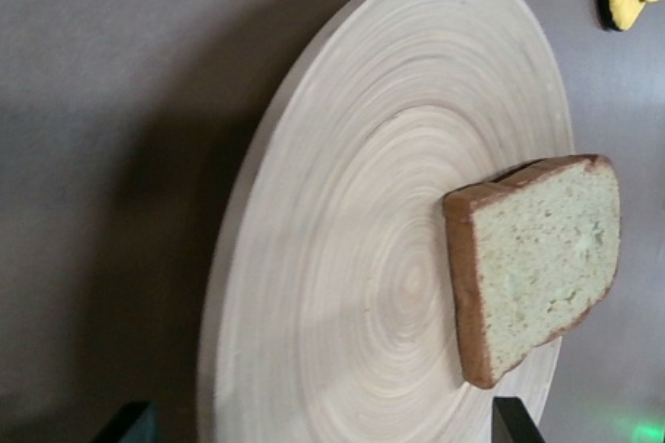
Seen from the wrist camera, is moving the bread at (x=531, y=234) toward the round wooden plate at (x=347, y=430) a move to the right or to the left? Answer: left
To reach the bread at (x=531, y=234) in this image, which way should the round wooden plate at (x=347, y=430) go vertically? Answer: up
